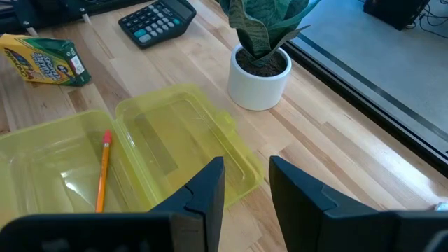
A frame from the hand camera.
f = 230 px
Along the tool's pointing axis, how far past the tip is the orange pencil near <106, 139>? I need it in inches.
8.1
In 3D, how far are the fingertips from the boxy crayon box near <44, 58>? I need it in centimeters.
40.1
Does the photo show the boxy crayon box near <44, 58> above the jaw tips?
yes
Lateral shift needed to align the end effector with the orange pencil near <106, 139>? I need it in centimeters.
18.7 to the left
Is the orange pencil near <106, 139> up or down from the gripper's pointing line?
down
